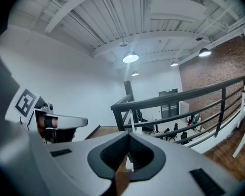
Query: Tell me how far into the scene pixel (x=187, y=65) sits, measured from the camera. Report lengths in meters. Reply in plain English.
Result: 3.48 m or so.
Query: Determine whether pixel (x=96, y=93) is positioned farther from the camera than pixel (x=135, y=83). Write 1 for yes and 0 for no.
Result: 0
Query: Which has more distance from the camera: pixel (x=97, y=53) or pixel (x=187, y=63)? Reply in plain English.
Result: I think pixel (x=187, y=63).
